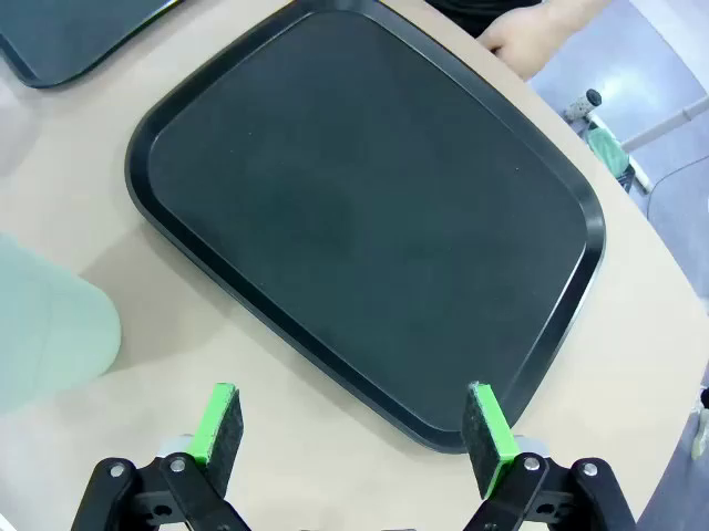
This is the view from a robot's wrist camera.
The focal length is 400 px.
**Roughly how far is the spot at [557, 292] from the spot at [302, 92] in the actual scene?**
roughly 25.9 centimetres

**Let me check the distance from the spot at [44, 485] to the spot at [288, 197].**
roughly 28.9 centimetres

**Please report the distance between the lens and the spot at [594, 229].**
roughly 31.4 centimetres

